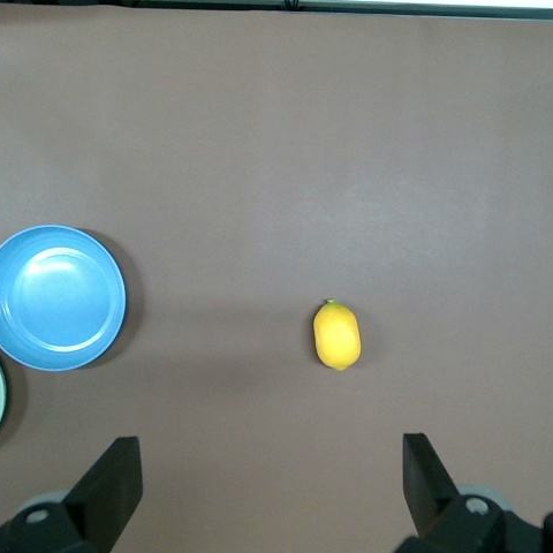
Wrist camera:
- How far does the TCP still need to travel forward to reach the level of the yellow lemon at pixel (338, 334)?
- approximately 395 mm
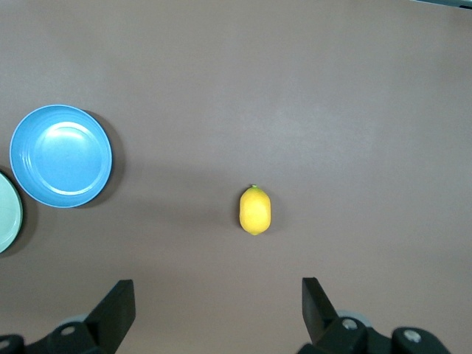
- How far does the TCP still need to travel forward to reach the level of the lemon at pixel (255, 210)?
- approximately 344 mm
